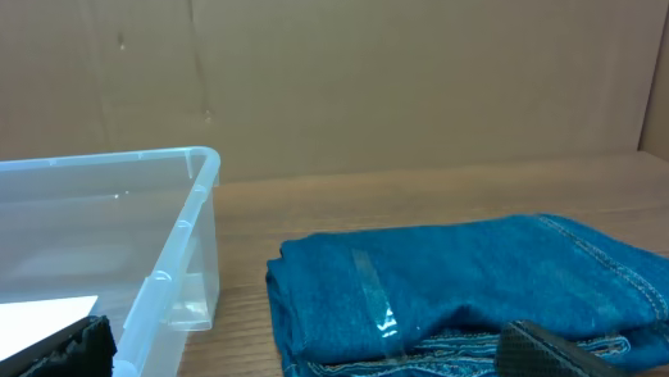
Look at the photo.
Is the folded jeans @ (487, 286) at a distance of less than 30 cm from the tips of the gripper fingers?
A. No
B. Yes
B
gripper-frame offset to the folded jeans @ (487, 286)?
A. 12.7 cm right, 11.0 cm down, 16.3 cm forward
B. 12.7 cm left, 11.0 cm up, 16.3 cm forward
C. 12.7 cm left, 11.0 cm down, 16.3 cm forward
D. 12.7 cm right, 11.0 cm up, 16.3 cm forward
A
